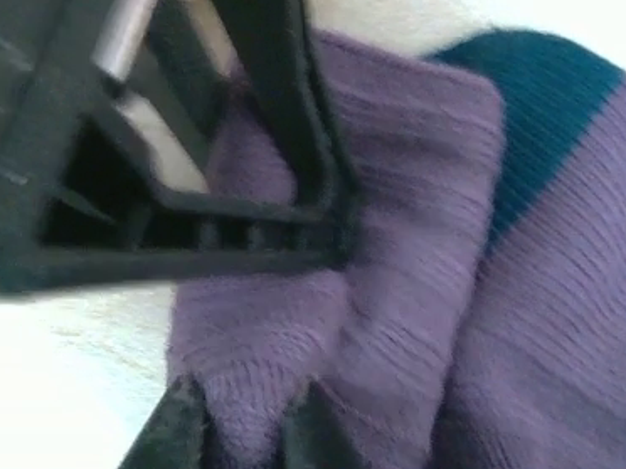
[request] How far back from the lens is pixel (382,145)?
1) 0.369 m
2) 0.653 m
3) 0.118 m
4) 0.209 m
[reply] 3) 0.118 m
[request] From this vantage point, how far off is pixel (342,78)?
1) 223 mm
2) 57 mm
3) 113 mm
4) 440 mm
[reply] 3) 113 mm
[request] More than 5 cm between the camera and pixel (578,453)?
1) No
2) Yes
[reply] 2) Yes
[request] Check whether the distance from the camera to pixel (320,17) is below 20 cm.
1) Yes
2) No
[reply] 1) Yes
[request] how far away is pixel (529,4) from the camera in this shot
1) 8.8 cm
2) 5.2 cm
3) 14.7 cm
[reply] 3) 14.7 cm
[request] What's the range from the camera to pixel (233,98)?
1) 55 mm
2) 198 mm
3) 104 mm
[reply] 3) 104 mm
